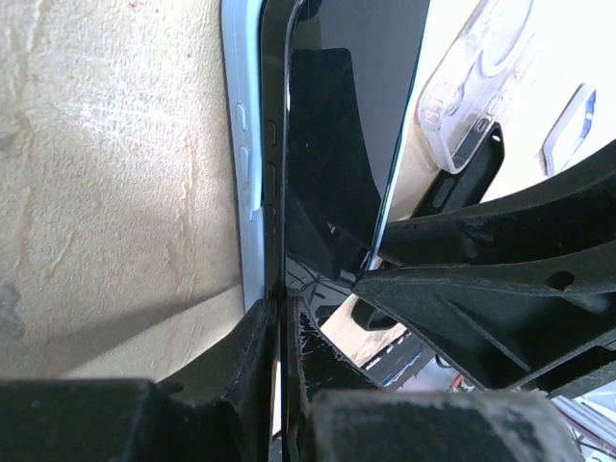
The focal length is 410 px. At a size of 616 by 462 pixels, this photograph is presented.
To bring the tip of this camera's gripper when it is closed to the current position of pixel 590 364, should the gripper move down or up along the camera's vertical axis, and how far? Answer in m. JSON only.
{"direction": "down", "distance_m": 0.026}

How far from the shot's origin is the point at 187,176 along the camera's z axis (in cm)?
11.1

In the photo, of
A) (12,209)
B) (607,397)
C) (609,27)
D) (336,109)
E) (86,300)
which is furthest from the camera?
(607,397)

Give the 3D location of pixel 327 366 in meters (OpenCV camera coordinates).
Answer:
(0.004, 0.027, 0.083)

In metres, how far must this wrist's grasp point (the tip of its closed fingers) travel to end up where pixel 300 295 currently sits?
0.01

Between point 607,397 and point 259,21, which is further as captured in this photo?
point 607,397

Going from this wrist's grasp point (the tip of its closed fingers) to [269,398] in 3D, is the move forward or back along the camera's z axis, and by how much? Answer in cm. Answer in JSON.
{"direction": "back", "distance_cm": 3.5}

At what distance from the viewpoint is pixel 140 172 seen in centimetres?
10.1

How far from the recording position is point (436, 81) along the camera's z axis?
186 mm

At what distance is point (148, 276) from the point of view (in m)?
0.12

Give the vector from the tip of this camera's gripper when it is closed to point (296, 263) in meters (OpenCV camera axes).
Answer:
(0.005, -0.015, -0.001)

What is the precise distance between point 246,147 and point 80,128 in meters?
0.04

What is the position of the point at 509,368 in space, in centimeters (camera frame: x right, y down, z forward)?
(8.7, 5.9, 17.7)

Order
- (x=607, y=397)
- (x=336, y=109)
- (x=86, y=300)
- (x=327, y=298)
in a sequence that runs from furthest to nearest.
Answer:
(x=607, y=397) > (x=327, y=298) > (x=336, y=109) > (x=86, y=300)

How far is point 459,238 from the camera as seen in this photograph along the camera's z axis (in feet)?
0.66

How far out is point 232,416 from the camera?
2.66 inches

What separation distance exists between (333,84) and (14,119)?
0.266 ft

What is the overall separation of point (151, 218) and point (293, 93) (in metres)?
0.05

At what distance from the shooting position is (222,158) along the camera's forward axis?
0.386ft

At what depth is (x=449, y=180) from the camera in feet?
0.83

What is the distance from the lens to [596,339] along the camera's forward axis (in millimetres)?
147

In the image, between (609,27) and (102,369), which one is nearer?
(102,369)

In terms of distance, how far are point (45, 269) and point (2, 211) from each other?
19 millimetres

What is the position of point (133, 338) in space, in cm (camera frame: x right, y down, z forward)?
(-5.5, 3.4, 12.8)

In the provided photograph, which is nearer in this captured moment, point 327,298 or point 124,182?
point 124,182

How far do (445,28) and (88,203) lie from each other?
0.498 ft

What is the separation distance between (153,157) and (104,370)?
7.1 cm
